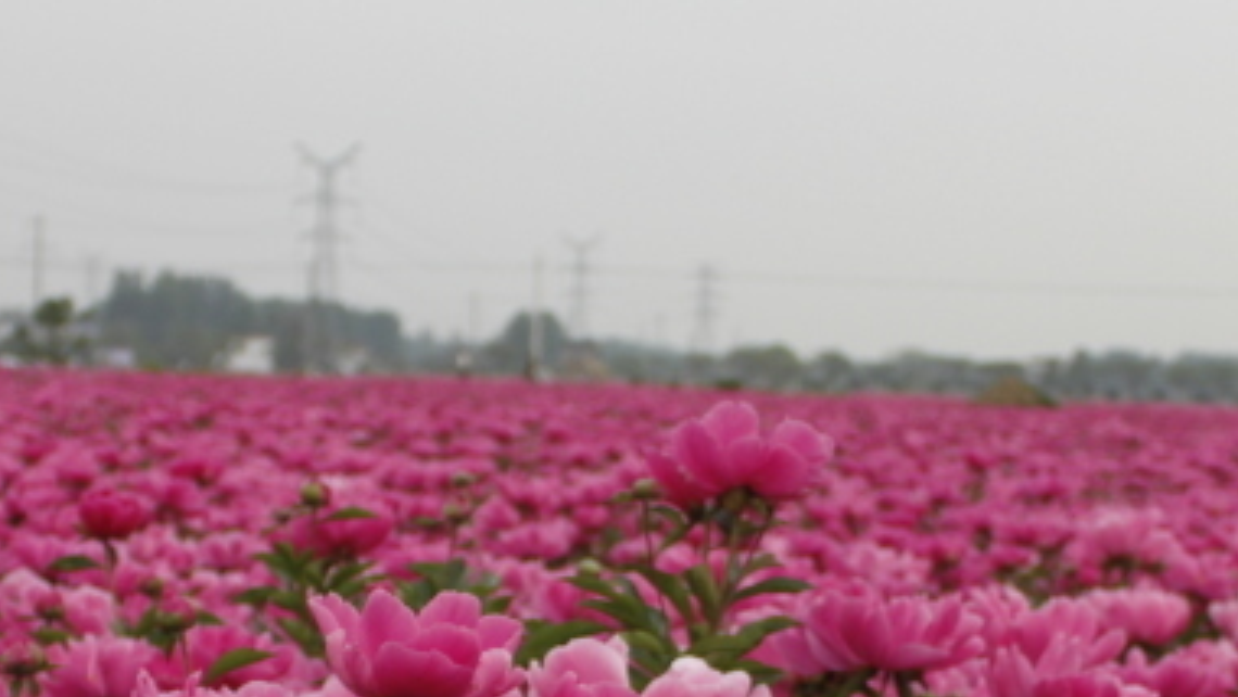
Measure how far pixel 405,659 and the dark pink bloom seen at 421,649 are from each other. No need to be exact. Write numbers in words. one centimetre
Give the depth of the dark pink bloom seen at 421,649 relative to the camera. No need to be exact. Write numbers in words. one hundred forty centimetres
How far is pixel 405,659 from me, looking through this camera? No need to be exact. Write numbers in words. one hundred forty-one centimetres
